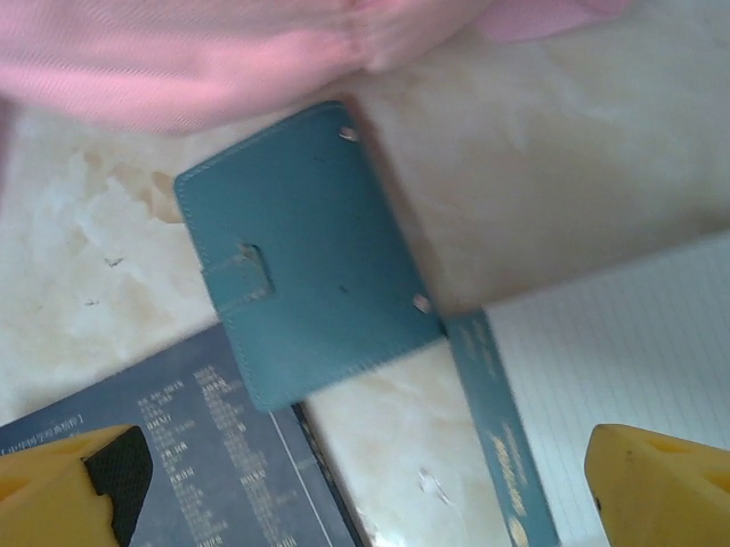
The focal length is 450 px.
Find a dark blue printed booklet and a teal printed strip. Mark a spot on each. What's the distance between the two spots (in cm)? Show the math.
Dark blue printed booklet: at (171, 468), depth ~ 18.6 cm
Teal printed strip: at (491, 433), depth ~ 16.7 cm
Offset in the image plane ~ 13.0 cm
Depth offset = 18.6 - 16.7 = 1.9 cm
Straight-line distance = sqrt(offset in the image plane**2 + depth offset**2) = sqrt(13.0**2 + 1.9**2) = 13.1 cm
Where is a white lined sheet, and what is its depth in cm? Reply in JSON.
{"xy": [629, 342], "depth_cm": 16.3}
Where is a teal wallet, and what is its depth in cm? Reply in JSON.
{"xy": [308, 250], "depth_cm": 17.4}
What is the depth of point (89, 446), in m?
0.080
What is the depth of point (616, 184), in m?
0.178
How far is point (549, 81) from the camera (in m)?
0.183
